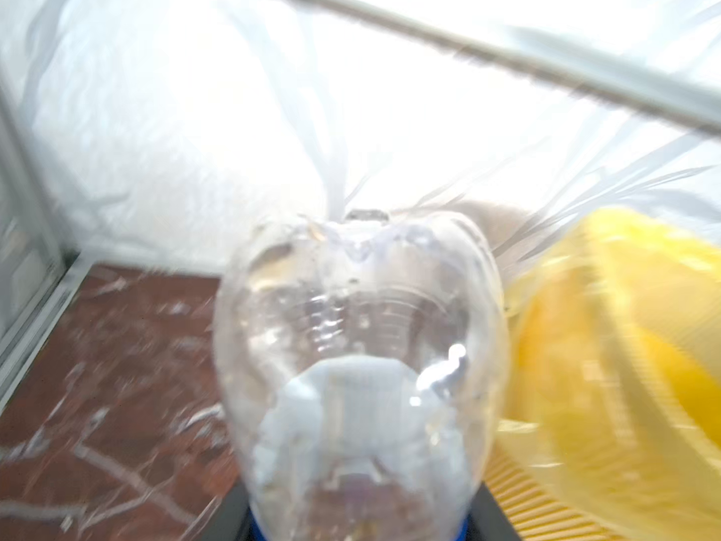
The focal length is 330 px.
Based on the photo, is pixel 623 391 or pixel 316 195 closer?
pixel 623 391

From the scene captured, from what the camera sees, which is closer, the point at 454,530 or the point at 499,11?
the point at 454,530

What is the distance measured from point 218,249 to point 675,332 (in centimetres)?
59.1

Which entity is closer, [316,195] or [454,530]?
[454,530]

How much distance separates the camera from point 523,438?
0.240 m

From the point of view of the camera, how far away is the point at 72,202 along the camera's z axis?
0.446m

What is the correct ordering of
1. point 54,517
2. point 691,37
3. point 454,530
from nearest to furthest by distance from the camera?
point 454,530 → point 54,517 → point 691,37

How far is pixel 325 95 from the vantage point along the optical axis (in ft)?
1.253

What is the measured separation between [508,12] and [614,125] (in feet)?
0.713

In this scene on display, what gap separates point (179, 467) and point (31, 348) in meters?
0.222

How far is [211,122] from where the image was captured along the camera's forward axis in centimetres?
39.2

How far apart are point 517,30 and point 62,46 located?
18.05 inches

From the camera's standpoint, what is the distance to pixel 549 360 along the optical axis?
23.0 centimetres

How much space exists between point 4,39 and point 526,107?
1.844ft

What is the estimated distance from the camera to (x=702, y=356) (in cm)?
35.6

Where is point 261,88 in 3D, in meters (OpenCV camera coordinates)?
(-0.112, -0.192, 0.370)

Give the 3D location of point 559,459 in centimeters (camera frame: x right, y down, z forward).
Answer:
(13.1, 11.5, 22.5)

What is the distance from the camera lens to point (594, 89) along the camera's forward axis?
400mm

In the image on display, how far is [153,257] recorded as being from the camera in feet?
1.665

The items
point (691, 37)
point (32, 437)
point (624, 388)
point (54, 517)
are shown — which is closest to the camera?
point (624, 388)

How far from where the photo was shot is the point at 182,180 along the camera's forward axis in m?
0.441

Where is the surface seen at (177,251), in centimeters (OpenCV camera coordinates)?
(-28.7, -2.8, 52.2)

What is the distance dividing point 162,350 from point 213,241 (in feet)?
0.548
